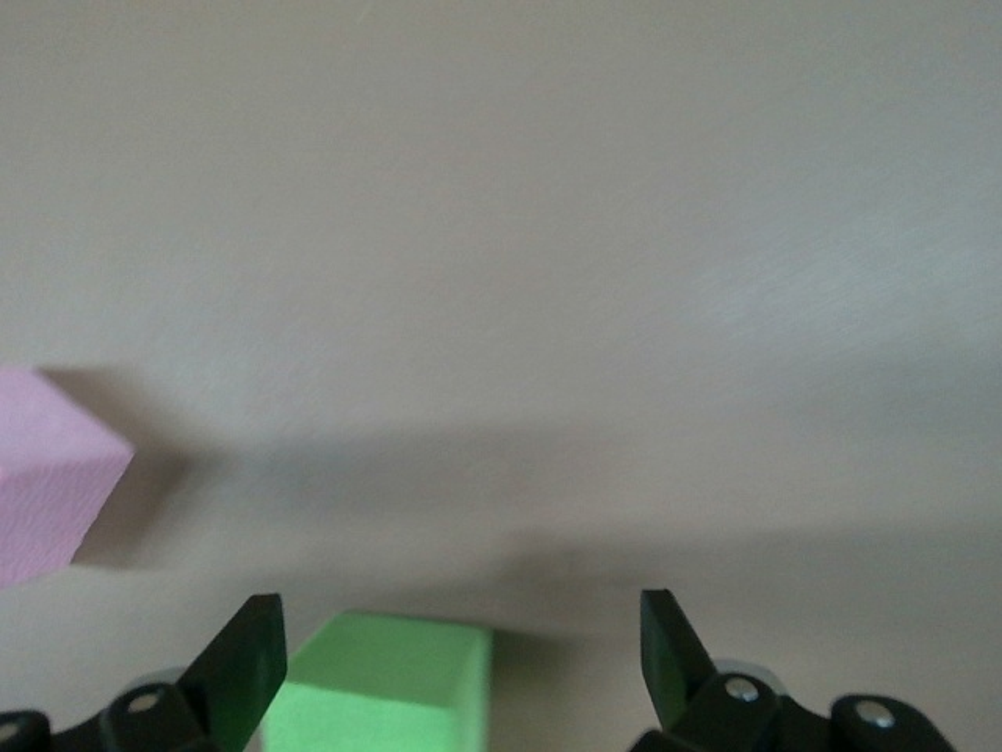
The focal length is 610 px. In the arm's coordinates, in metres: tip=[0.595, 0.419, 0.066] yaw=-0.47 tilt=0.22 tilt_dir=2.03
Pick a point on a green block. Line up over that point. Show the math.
Green block: at (378, 682)
Where the gripper would land: (507, 536)
Offset right in the image ≈ -0.029 m
Offset up in the image ≈ -0.031 m
Image right, in the arm's axes = (cos(yaw), sin(yaw)) = (cos(-0.47), sin(-0.47)) = (0.892, -0.453)
Image up, in the arm's axes = (-sin(yaw), cos(yaw)) = (0.453, 0.892)
Move = offset right × image right + offset up × image up = -0.029 × (0.892, -0.453) + (-0.031) × (0.453, 0.892) = (-0.040, -0.015) m
Goal = tip + move = (0.595, 0.419) + (-0.040, -0.015) = (0.555, 0.404) m
Length of the move = √((-0.040)² + (-0.015)²) = 0.043 m
Already lined up (within 0.02 m)? 0.043 ≥ 0.02, so no
